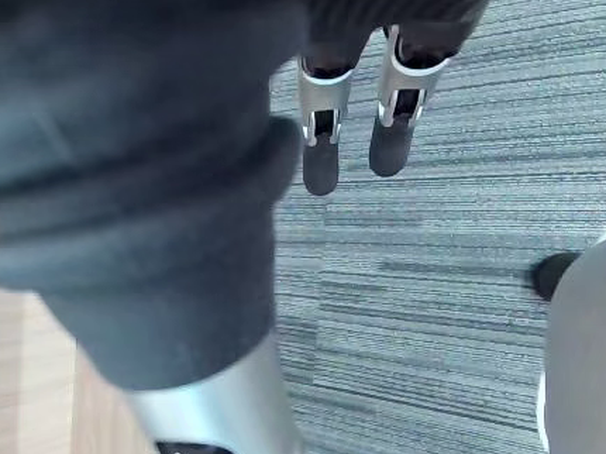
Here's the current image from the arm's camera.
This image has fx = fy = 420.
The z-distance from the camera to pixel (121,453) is 0.67 m.
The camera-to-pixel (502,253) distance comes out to 0.57 m.
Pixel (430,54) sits 0.14 m from the camera.
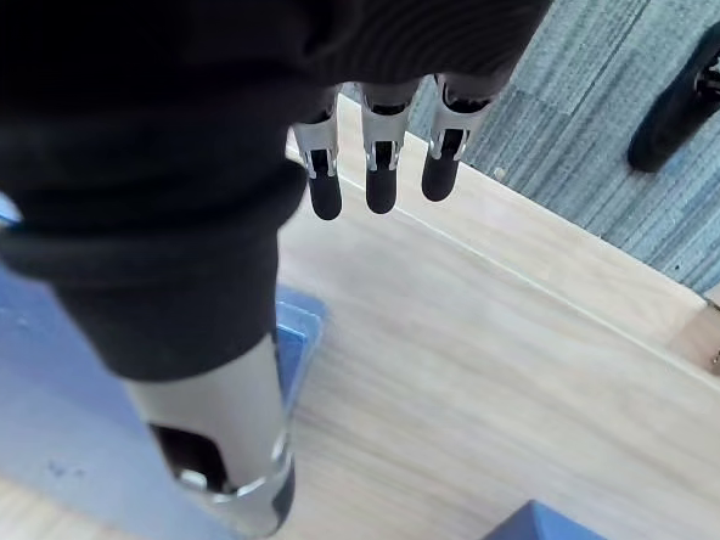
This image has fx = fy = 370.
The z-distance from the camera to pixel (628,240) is 0.58 m.
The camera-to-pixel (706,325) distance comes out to 0.51 m.
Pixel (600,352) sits 0.17 m from the camera.
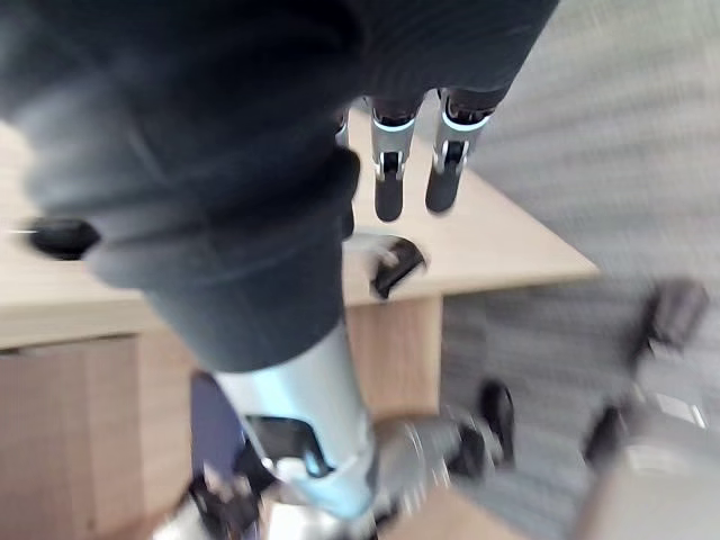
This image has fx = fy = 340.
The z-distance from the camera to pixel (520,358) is 0.76 m.
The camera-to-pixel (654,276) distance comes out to 0.60 m.
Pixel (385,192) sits 0.18 m from the camera.
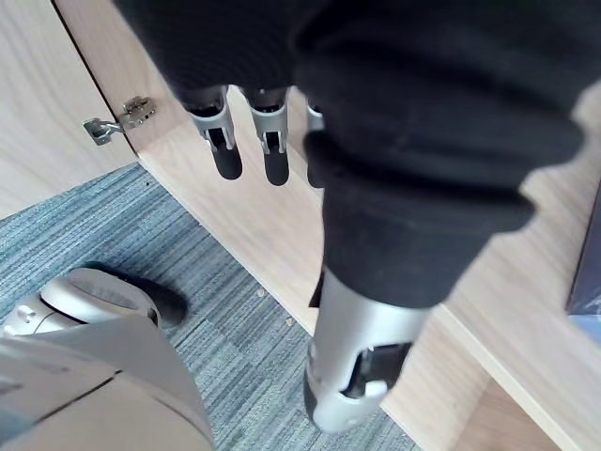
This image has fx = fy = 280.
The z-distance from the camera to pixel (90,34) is 0.29 m.
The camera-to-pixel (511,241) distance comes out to 0.18 m.
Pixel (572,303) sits 0.18 m from the camera.
